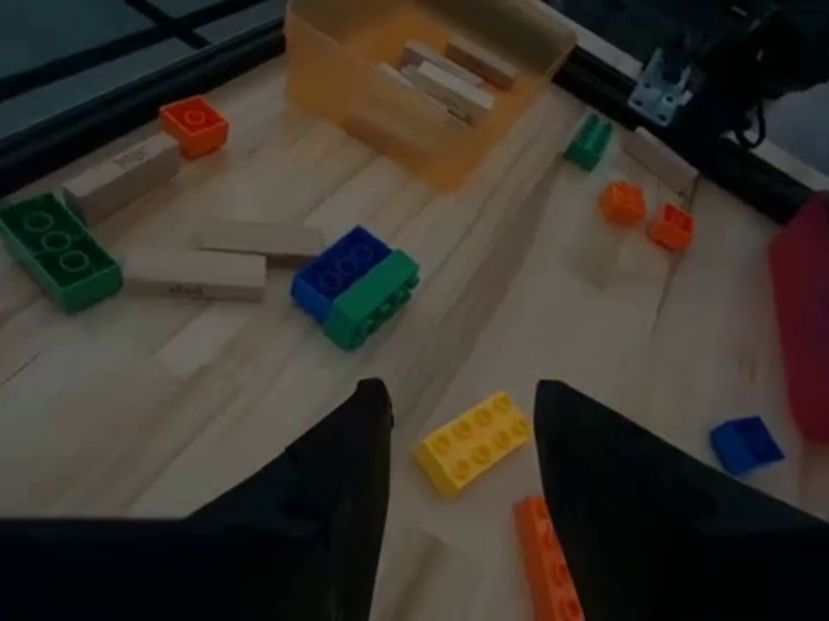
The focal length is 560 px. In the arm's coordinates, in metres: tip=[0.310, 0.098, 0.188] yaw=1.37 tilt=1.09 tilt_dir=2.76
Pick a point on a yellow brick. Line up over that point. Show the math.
Yellow brick: at (474, 440)
Where the gripper would land: below the image
Error right in the image ~ 0.077 m
Error up in the image ~ 0.090 m
Image right, in the arm's axes = (cos(yaw), sin(yaw)) = (cos(1.37), sin(1.37)) = (0.199, 0.980)
Image up, in the arm's axes = (-sin(yaw), cos(yaw)) = (-0.980, 0.199)
Move = error right * image right + error up * image up = 0.077 * (0.199, 0.980) + 0.090 * (-0.980, 0.199) = (-0.073, 0.093) m
Goal = tip + move = (0.310, 0.098) + (-0.073, 0.093) = (0.237, 0.191) m
Length of the move = sqrt((-0.073)**2 + 0.093**2) = 0.118 m
Lined up before the move (within 0.02 m)? 0.118 >= 0.02, so no
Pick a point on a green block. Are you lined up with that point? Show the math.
Green block: at (47, 238)
Where the gripper would land: below the image
Error right in the image ~ -0.163 m
Error up in the image ~ 0.162 m
Image right, in the arm's axes = (cos(yaw), sin(yaw)) = (cos(1.37), sin(1.37)) = (0.199, 0.980)
Image up, in the arm's axes = (-sin(yaw), cos(yaw)) = (-0.980, 0.199)
Move = error right * image right + error up * image up = -0.163 * (0.199, 0.980) + 0.162 * (-0.980, 0.199) = (-0.191, -0.128) m
Goal = tip + move = (0.310, 0.098) + (-0.191, -0.128) = (0.119, -0.030) m
Length of the move = sqrt((-0.191)**2 + (-0.128)**2) = 0.230 m
Lined up (within 0.02 m)? 0.230 >= 0.02, so no
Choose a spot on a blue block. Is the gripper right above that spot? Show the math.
Blue block: at (746, 449)
Where the gripper would land: below the image
Error right in the image ~ 0.271 m
Error up in the image ~ 0.115 m
Image right, in the arm's axes = (cos(yaw), sin(yaw)) = (cos(1.37), sin(1.37)) = (0.199, 0.980)
Image up, in the arm's axes = (-sin(yaw), cos(yaw)) = (-0.980, 0.199)
Move = error right * image right + error up * image up = 0.271 * (0.199, 0.980) + 0.115 * (-0.980, 0.199) = (-0.059, 0.288) m
Goal = tip + move = (0.310, 0.098) + (-0.059, 0.288) = (0.251, 0.386) m
Length of the move = sqrt((-0.059)**2 + 0.288**2) = 0.294 m
Lined up (within 0.02 m)? 0.294 >= 0.02, so no
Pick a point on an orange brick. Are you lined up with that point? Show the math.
Orange brick: at (194, 121)
Where the gripper would land: below the image
Error right in the image ~ -0.121 m
Error up in the image ~ 0.290 m
Image right, in the arm's axes = (cos(yaw), sin(yaw)) = (cos(1.37), sin(1.37)) = (0.199, 0.980)
Image up, in the arm's axes = (-sin(yaw), cos(yaw)) = (-0.980, 0.199)
Move = error right * image right + error up * image up = -0.121 * (0.199, 0.980) + 0.290 * (-0.980, 0.199) = (-0.308, -0.061) m
Goal = tip + move = (0.310, 0.098) + (-0.308, -0.061) = (0.002, 0.037) m
Length of the move = sqrt((-0.308)**2 + (-0.061)**2) = 0.314 m
Lined up (within 0.02 m)? 0.314 >= 0.02, so no
